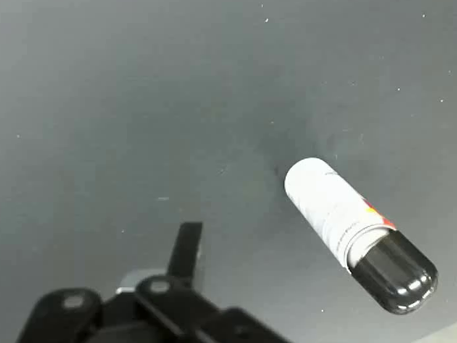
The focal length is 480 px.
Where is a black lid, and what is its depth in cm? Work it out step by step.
Position in the image: (396, 274)
Opposite edges: (371, 248), (423, 301)
Size in pixels = √((423 − 371)² + (301 − 248)²) = 74 px
True size ≈ 5.4 cm
Depth = focal length × true size / size in pixels = 480 × 5.4 / 74 = 35.0 cm
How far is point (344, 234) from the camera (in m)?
0.39
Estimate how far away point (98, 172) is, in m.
0.45
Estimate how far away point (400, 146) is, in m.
0.53
